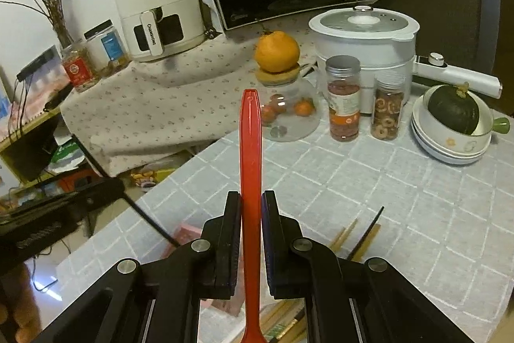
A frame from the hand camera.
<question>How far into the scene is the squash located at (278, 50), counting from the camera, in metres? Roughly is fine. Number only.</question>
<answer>0.38</answer>
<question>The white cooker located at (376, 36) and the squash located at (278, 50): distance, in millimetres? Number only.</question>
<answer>171</answer>
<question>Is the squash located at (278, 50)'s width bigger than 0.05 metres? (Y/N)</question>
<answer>Y</answer>
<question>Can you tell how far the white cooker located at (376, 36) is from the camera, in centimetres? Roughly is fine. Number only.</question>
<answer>34</answer>
